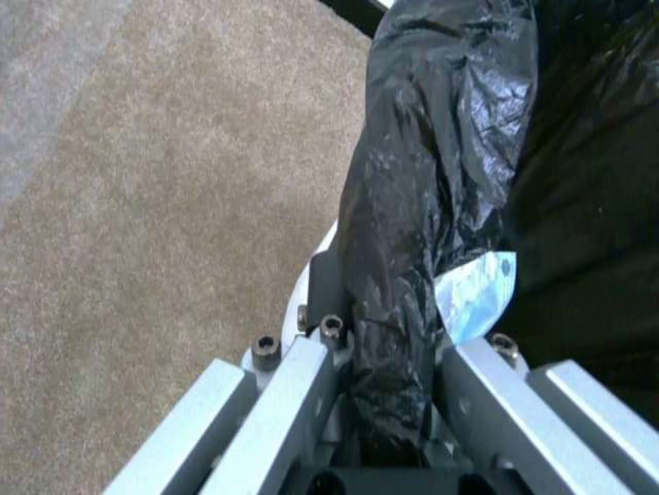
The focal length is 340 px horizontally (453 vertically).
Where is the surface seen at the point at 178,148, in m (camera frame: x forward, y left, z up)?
(0.436, 0.197, 0.097)

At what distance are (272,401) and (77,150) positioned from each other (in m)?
0.439

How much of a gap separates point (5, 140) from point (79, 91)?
0.085 metres

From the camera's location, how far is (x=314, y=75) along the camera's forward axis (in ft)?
1.808

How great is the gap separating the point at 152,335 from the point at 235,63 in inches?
12.31

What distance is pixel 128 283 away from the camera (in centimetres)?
37.8

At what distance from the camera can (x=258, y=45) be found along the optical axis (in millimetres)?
523

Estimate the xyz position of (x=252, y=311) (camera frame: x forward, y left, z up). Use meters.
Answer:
(0.422, 0.096, -0.060)

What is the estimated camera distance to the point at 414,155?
9.4 cm

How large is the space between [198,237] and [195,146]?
0.097 m

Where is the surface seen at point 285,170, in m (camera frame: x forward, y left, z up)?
(0.488, 0.063, 0.084)

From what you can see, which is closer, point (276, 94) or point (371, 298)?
point (371, 298)

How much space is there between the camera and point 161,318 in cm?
38.2

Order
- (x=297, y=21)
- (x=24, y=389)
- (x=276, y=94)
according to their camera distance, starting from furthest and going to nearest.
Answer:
(x=297, y=21) → (x=276, y=94) → (x=24, y=389)

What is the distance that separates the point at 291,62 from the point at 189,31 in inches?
6.07

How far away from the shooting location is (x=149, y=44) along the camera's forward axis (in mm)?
455

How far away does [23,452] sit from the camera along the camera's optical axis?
31.1 centimetres

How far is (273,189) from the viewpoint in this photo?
474 millimetres

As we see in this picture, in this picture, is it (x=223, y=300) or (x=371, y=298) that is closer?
(x=371, y=298)

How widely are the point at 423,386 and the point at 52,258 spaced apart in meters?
0.420

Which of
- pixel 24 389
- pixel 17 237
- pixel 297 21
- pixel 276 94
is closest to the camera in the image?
pixel 24 389

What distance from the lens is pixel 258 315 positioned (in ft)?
1.389

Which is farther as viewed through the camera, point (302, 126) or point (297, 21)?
point (297, 21)
